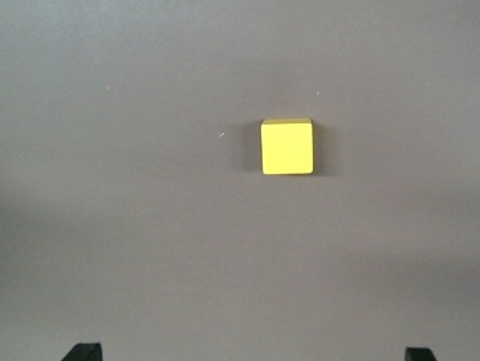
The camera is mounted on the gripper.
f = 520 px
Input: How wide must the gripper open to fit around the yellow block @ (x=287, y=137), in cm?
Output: 4.9
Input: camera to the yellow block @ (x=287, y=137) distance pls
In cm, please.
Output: 50.2
